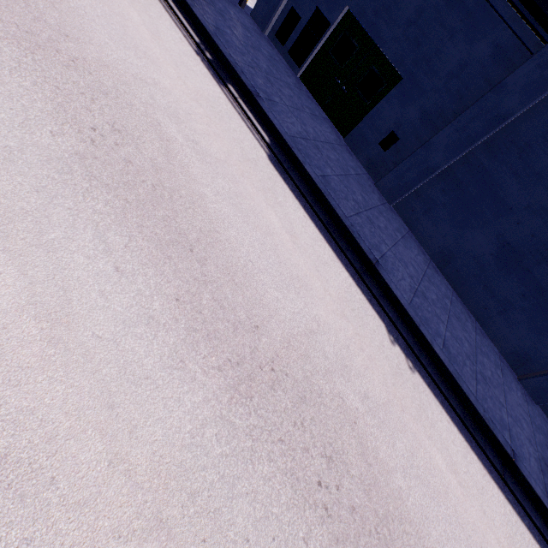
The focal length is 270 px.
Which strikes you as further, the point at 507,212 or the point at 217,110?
the point at 507,212

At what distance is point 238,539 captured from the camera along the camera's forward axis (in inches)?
90.8

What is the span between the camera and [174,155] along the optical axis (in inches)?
164

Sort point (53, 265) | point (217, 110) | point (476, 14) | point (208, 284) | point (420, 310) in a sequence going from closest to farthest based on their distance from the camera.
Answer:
point (53, 265) → point (208, 284) → point (217, 110) → point (420, 310) → point (476, 14)

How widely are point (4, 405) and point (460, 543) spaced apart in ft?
19.0

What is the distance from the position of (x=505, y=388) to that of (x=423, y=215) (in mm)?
5632

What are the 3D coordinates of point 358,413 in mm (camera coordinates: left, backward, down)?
(-1214, -3943, 2002)

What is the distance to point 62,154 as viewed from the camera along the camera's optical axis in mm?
3021

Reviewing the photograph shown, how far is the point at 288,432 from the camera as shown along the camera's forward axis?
10.1 ft

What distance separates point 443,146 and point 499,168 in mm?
1632

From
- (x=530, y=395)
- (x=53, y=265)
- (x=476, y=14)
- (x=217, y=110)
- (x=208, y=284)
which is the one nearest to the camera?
(x=53, y=265)

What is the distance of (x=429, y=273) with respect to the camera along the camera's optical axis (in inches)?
337

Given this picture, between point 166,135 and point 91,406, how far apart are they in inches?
152

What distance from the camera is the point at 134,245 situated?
3029 mm

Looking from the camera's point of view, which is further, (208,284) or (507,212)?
(507,212)

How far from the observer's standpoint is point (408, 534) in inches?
135

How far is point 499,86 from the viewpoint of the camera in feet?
23.6

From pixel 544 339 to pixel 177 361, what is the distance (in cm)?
1093

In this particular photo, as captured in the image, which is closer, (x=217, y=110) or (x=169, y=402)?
(x=169, y=402)

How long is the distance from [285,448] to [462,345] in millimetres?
6508

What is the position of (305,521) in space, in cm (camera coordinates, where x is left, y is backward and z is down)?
(-31, -272, 246)

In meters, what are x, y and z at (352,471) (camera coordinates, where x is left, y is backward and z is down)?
(-0.97, -3.38, 2.43)

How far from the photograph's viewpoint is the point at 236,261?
3898 millimetres
